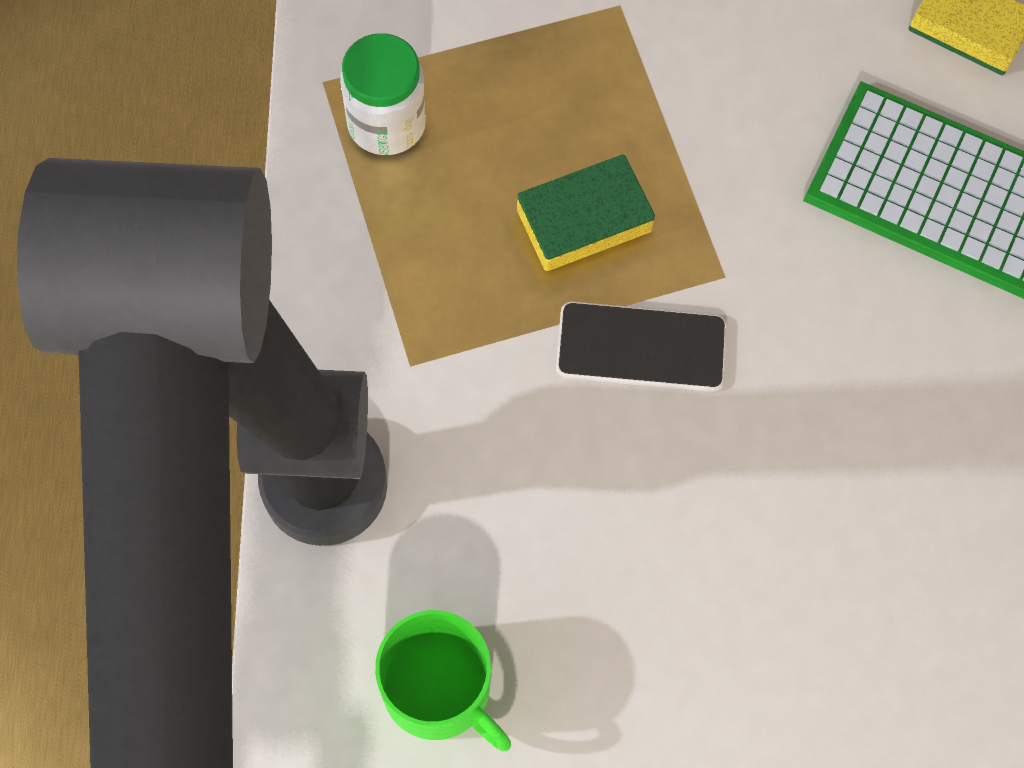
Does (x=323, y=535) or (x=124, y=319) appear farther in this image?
(x=323, y=535)

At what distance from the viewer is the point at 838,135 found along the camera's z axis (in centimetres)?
140.8

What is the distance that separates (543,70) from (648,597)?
0.494 m

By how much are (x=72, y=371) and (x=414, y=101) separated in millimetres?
949

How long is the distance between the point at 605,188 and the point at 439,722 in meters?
0.486

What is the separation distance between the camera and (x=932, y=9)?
144.0cm

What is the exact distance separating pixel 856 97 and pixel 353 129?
45.2 cm

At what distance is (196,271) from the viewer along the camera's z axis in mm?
599

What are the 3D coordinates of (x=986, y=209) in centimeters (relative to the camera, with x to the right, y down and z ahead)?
(41.6, -15.3, 138.2)

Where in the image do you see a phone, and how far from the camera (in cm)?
(641, 346), 134.1 cm

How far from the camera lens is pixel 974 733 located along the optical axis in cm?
124.4

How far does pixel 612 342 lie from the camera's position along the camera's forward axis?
1.342 metres

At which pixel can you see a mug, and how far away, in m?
[437, 678], 1.247 m

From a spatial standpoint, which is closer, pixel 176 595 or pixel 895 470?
pixel 176 595

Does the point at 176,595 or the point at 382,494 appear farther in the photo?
the point at 382,494

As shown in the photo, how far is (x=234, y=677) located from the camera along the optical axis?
124.8cm

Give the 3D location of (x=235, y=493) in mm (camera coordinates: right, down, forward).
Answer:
(-361, 143, 2059)

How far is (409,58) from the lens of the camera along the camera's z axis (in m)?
1.328

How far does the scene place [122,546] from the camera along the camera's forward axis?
0.628 m
